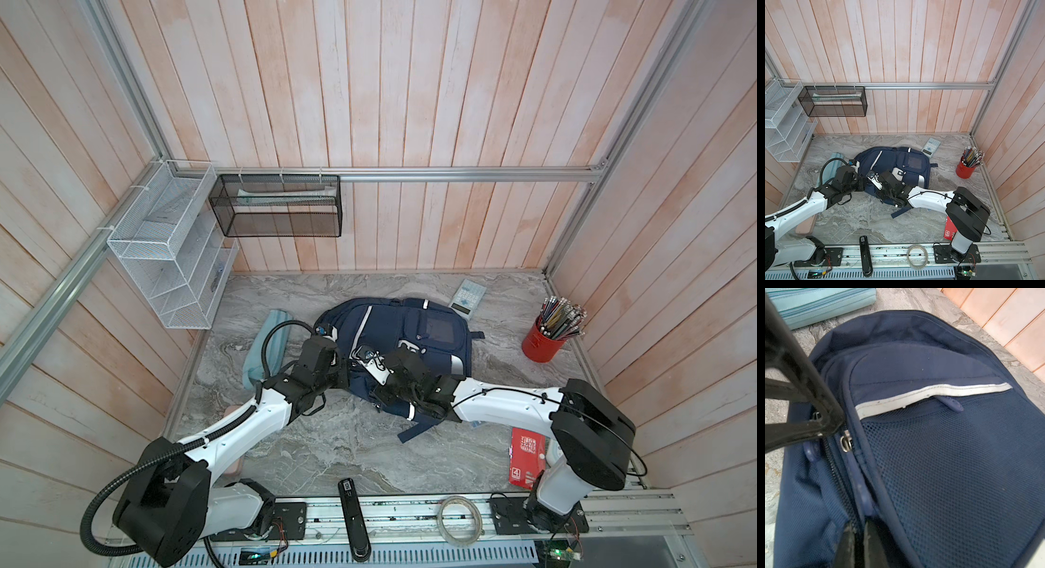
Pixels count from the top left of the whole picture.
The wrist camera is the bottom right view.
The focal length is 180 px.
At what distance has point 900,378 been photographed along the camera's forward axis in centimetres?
15.0

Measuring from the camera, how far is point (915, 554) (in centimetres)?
8.4

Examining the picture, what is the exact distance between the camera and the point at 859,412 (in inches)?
4.08

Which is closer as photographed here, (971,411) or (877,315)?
(971,411)

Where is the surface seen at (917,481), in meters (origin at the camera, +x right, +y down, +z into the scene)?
(0.006, 0.028, 0.106)

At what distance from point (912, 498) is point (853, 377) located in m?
0.08

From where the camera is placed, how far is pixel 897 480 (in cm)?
9.8

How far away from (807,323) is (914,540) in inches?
12.18

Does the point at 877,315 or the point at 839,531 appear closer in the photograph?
the point at 839,531

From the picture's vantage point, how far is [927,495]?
0.10 m

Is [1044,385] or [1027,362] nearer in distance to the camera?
[1044,385]

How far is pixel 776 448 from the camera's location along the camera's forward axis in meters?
0.07

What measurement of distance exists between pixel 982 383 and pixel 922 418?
0.10 m

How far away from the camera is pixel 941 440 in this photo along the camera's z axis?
0.14 m

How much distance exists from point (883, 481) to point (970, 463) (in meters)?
0.07

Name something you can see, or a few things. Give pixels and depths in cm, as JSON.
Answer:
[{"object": "teal pouch", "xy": [818, 296], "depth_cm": 25.4}]

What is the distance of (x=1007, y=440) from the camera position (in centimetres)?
18.1

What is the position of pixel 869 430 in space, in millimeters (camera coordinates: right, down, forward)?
(-21, 1, 103)
